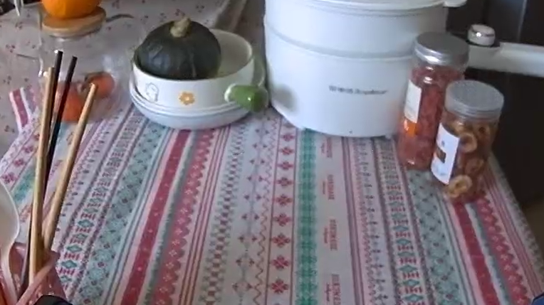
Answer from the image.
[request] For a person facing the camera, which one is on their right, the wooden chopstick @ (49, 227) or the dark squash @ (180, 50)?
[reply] the wooden chopstick
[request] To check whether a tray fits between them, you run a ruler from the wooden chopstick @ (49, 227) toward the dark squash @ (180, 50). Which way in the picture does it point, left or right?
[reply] right
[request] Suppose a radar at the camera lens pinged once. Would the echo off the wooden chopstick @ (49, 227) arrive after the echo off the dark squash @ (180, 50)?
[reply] no
